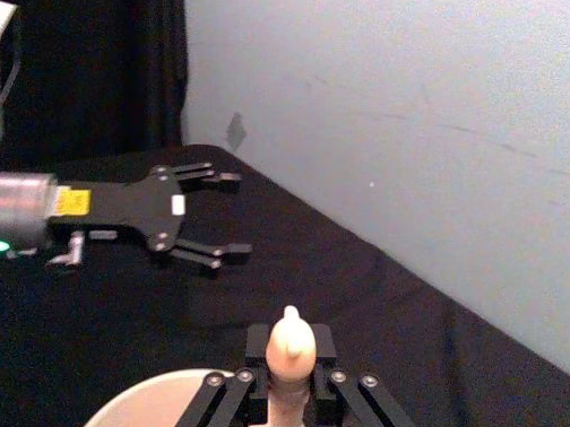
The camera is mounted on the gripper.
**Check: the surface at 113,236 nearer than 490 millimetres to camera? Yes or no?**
Yes.

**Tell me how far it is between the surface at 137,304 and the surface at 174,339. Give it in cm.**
Around 6.4 centimetres.

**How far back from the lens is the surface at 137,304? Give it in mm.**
Around 439 millimetres.

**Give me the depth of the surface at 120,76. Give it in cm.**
Around 89.4 centimetres.

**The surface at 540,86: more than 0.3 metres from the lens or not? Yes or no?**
Yes.

